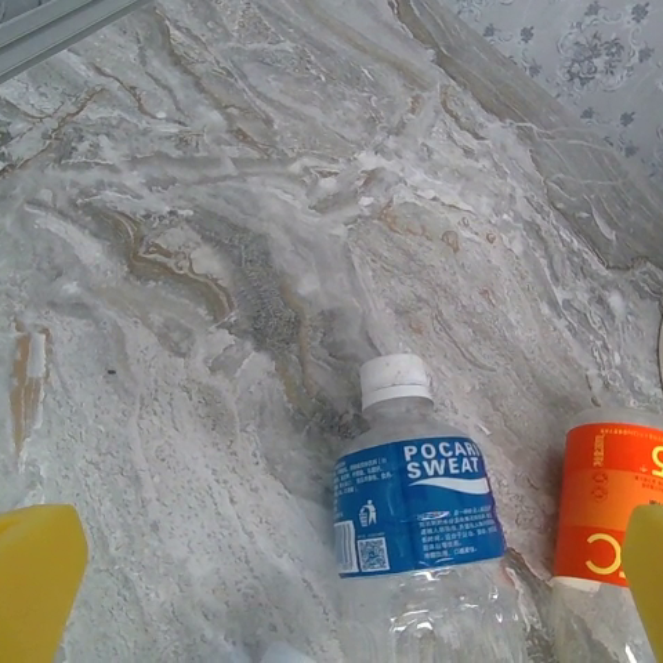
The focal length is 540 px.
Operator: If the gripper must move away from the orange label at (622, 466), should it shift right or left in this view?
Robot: Left.
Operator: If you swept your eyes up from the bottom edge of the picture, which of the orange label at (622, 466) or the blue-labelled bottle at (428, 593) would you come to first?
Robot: The blue-labelled bottle.
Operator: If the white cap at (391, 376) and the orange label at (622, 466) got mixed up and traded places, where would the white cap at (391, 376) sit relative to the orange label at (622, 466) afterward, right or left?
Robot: Right.
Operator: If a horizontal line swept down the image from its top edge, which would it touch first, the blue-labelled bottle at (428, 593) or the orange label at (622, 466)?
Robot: The orange label.
